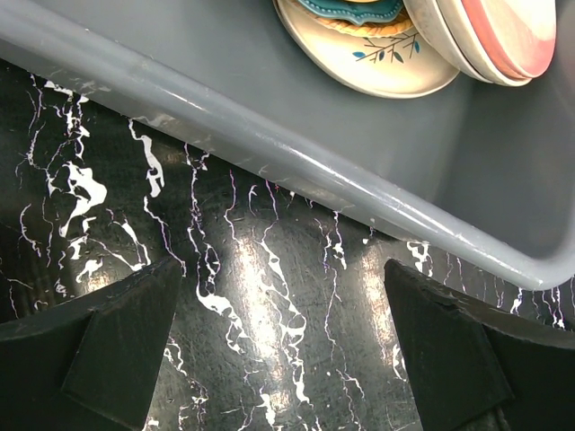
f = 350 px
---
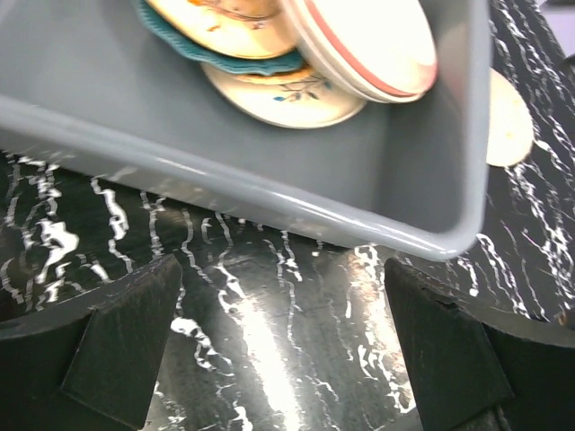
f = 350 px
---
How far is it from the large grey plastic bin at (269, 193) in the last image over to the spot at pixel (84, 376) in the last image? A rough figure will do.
17 centimetres
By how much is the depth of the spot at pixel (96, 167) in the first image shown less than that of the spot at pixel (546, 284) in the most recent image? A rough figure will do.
21 centimetres
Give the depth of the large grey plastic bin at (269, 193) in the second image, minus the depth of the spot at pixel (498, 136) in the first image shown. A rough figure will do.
-10 centimetres
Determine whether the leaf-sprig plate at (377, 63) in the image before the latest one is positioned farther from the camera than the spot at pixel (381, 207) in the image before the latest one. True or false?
true
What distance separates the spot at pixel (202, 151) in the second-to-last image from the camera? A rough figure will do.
31 centimetres
